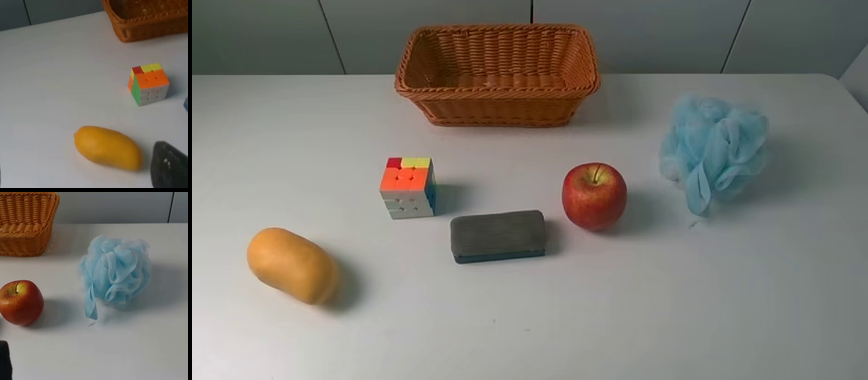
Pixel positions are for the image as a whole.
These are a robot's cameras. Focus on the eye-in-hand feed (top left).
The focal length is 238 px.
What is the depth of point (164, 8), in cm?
63.5
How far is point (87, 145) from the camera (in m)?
0.388
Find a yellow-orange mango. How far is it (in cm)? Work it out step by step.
Pixel: (107, 147)
Edge pixels: (74, 139), (143, 155)
Span in the image = sqrt((143 - 74)^2 + (155 - 139)^2) = 71 px
Physical span: about 11.4 cm
Depth = focal length * physical span / span in the image = 238 * 11.4 / 71 = 38.2 cm
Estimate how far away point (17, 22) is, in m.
0.719
